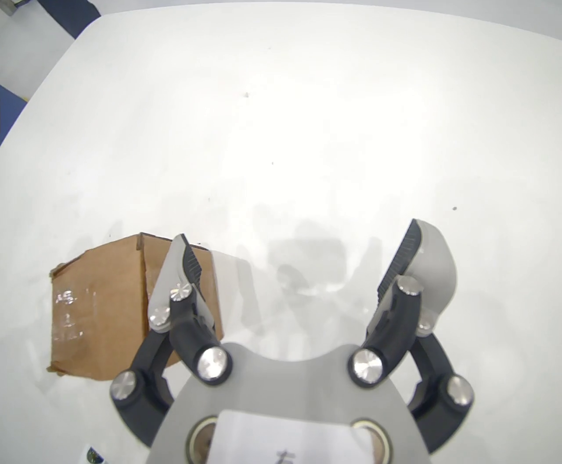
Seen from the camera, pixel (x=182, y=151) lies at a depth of 9.9 in.
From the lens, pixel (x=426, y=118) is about 8.0 in away.
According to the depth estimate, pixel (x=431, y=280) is 2.9 in from the camera.
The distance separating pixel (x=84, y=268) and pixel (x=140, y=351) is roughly 3.7 in.
